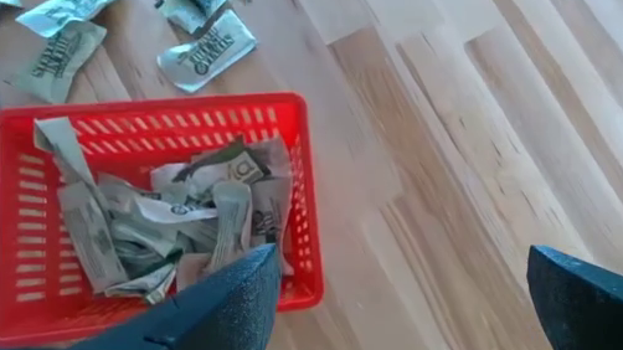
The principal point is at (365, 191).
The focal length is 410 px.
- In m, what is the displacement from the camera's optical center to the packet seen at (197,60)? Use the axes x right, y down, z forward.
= -0.115, -0.087, 0.267
